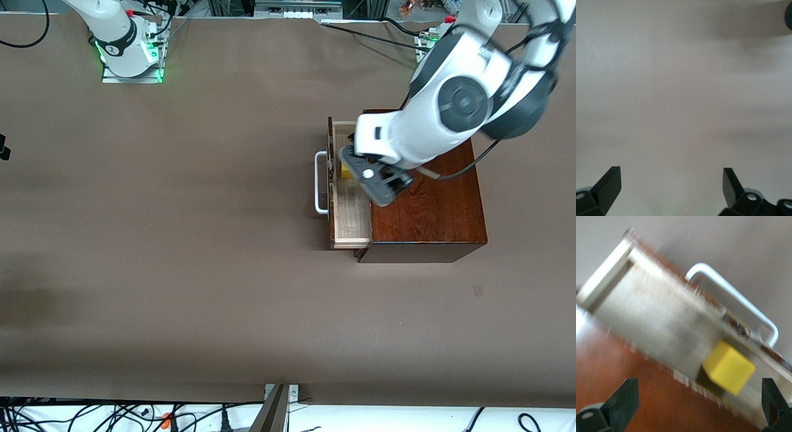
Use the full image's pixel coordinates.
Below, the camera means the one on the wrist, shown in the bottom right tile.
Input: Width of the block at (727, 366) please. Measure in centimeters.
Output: 6.3 centimeters, roughly.
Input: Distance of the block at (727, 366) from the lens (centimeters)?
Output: The camera is 28.4 centimeters from the block at (727, 366).
